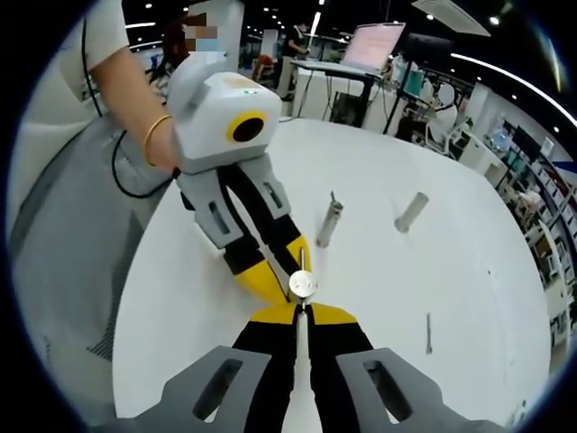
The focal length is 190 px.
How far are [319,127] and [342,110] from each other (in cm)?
191.4

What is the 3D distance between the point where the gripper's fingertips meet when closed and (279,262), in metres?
0.048

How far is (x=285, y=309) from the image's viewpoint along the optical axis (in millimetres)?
102

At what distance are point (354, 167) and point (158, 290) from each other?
36.6cm

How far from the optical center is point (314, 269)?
0.656 feet

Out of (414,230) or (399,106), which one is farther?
(399,106)

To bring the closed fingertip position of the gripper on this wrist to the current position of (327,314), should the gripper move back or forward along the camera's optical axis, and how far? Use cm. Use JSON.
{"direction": "back", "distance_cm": 3.3}

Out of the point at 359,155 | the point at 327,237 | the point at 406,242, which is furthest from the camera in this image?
the point at 359,155

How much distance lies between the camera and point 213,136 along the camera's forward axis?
10.1 centimetres

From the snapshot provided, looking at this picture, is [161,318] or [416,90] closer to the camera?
[161,318]

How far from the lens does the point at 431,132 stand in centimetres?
155.6

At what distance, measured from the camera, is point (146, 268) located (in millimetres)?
163

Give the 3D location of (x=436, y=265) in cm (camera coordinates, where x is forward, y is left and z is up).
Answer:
(22.2, -20.4, -6.6)

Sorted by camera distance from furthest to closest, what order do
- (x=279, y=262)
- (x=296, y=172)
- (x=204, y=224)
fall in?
1. (x=296, y=172)
2. (x=279, y=262)
3. (x=204, y=224)

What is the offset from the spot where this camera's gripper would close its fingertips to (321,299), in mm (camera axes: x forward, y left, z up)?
(53, -19, -17)

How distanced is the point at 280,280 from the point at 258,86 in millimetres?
172

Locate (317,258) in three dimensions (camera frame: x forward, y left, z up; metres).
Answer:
(0.209, -0.022, -0.042)

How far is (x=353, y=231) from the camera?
9.55 inches

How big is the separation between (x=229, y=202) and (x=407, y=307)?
21.5 centimetres

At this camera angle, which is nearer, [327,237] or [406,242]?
[327,237]

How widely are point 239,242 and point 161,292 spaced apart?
0.119 m

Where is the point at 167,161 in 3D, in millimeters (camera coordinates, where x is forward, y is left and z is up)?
(138, 118, 54)

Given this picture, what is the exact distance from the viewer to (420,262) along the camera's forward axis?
222mm

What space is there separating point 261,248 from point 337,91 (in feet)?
6.298

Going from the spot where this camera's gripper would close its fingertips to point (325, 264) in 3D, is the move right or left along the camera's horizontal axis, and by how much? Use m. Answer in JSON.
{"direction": "right", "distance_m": 0.026}

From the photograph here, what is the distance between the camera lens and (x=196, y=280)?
0.556 feet

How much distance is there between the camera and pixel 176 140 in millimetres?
107
